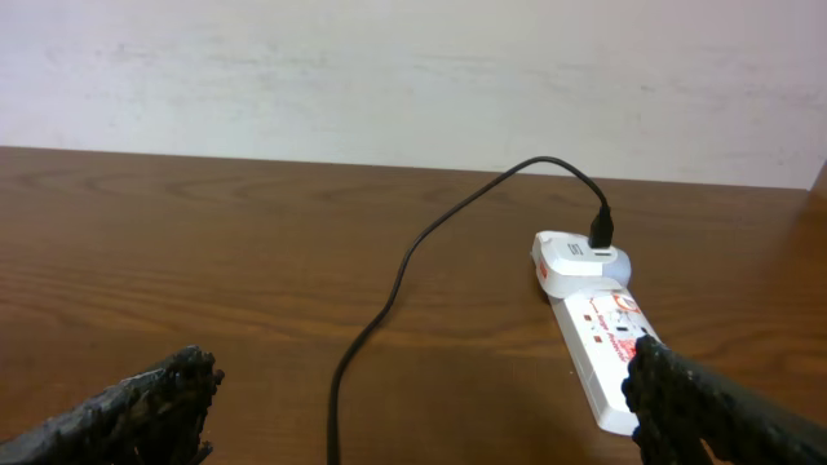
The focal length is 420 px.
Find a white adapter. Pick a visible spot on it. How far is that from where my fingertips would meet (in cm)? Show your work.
Where the fingertips would meet: at (408, 384), depth ≈ 9.5 cm
White adapter: at (584, 273), depth ≈ 33.2 cm
Ahead = object depth - fingertip depth = 33.2 - 9.5 = 23.7 cm
Right of the fingertips ≈ 13.9 cm
Down from the fingertips ≈ -0.1 cm
Straight-line distance = √(ahead² + right² + down²) = √(23.7² + 13.9² + (-0.1)²) = 27.5 cm
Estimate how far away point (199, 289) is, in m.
0.368
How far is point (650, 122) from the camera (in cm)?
58.2
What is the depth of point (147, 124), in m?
0.602
